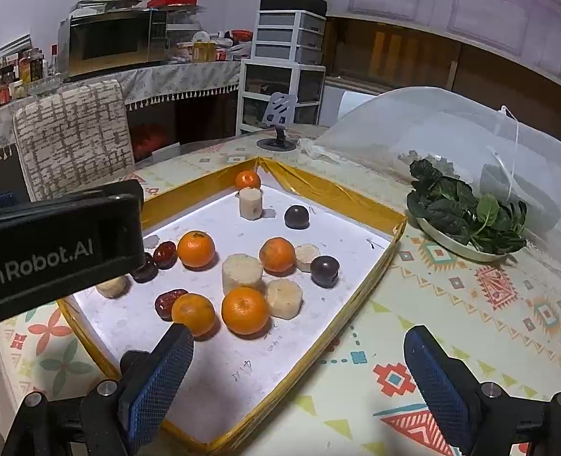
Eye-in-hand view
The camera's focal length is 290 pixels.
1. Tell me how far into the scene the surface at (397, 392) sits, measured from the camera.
The surface at (397, 392) sits about 18.4 cm away.
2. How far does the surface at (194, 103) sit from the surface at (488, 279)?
It comes to 184.4 cm.
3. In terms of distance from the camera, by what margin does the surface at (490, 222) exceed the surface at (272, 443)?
I'd say 17.3 cm.
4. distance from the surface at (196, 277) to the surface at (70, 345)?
About 13.6 cm, straight-line.
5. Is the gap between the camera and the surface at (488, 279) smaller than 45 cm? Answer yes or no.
Yes.
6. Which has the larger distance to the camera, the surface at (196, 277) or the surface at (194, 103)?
I think the surface at (194, 103).
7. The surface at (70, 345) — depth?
I'd estimate 18.5 cm.
